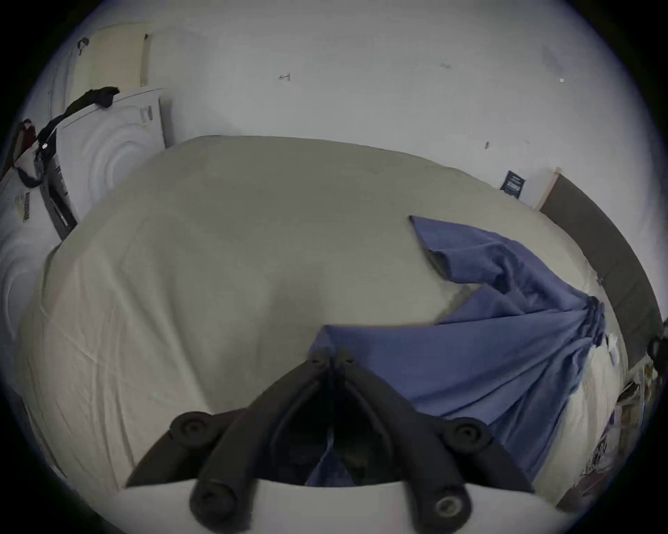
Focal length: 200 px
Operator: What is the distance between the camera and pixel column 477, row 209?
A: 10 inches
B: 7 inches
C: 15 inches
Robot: C
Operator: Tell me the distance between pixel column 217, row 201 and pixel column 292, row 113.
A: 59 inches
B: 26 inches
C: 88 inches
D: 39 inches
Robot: B
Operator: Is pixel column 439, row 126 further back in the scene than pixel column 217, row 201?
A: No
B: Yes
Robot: B
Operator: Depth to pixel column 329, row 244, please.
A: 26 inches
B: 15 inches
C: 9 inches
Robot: C
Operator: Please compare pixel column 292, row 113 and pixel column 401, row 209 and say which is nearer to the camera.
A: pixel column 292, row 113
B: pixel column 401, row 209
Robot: B
